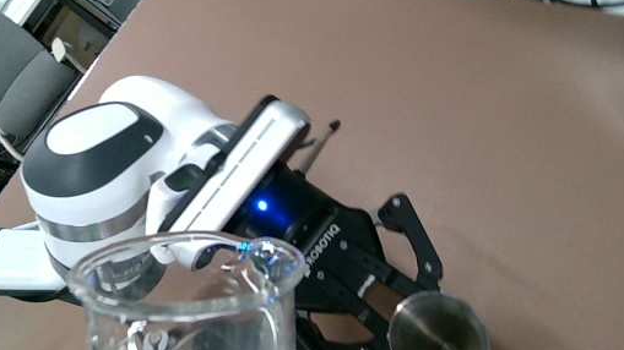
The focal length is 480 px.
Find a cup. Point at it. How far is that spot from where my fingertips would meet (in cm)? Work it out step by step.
Where the fingertips would meet: at (211, 333), depth ≈ 16.4 cm
Cup: at (193, 345), depth ≈ 10.0 cm
Ahead = object depth - fingertip depth = 10.0 - 16.4 = -6.4 cm
Right of the fingertips ≈ 0.0 cm
Down from the fingertips ≈ -2.1 cm
Distance = √(ahead² + right² + down²) = √((-6.4)² + 0.0² + (-2.1)²) = 6.7 cm
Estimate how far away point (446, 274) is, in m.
0.468
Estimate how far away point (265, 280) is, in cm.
13.0
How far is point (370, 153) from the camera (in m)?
0.585
